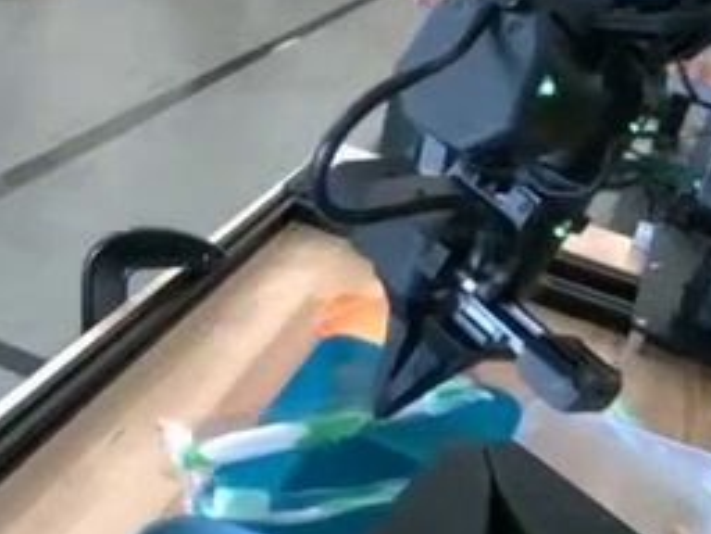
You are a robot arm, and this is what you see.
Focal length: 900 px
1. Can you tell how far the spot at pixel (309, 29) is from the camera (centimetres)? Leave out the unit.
415.5
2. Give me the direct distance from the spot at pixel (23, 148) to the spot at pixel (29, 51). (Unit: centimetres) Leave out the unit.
83.2
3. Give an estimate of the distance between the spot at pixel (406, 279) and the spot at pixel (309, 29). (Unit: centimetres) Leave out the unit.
388.5
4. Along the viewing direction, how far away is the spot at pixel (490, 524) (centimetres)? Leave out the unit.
8.2
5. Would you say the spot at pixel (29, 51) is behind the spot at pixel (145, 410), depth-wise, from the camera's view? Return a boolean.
true
